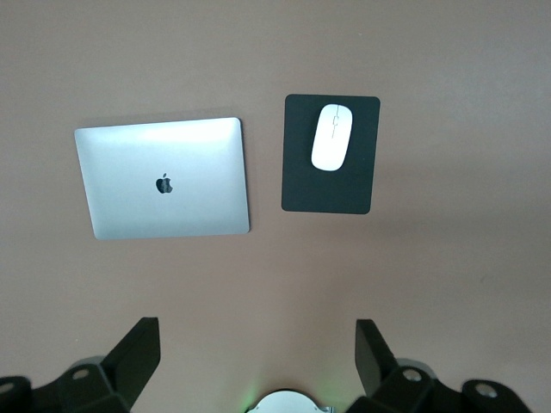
Which one is physically more compact, the mouse or the silver laptop?

The mouse.

To bring the mouse to the silver laptop, should the robot move it toward the left or the right side of the image?

Left.

